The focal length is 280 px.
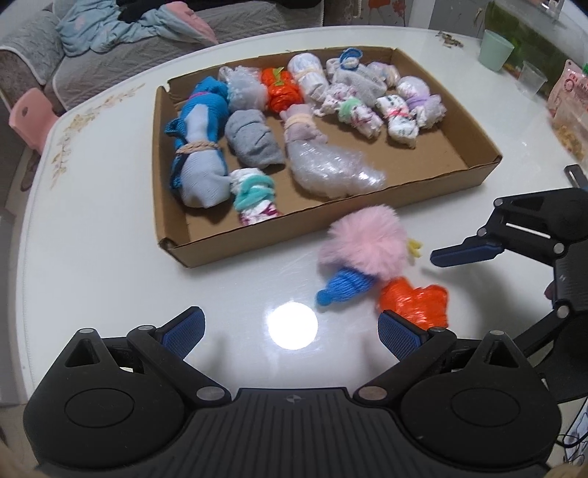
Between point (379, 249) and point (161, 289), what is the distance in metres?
0.171

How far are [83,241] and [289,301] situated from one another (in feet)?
0.731

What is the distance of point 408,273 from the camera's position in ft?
0.688

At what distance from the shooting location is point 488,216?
0.231 m

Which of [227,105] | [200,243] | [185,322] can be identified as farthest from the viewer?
[227,105]

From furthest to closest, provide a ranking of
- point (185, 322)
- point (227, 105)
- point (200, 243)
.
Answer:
point (227, 105), point (200, 243), point (185, 322)

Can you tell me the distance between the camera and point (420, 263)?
214 mm

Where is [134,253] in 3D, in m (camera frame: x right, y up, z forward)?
(-0.141, -0.001, 0.222)

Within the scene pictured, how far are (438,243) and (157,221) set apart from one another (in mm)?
227

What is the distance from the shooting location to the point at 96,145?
287 millimetres

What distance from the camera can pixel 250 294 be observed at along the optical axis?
20.6cm

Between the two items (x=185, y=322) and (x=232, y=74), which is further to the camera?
(x=232, y=74)

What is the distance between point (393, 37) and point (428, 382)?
0.591 m

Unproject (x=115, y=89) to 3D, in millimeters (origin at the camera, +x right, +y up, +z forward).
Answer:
(-306, 284, 345)

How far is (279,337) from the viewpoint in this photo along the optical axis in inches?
7.63

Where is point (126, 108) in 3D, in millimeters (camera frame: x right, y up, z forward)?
(-243, 213, 314)

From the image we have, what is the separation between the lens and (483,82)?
0.345 metres

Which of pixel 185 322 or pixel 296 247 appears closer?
pixel 185 322

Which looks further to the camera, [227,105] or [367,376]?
[227,105]

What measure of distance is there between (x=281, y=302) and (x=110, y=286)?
157mm

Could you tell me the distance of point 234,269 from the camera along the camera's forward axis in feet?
0.703

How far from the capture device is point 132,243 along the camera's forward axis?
0.226 meters

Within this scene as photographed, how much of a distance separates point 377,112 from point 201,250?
0.778 feet
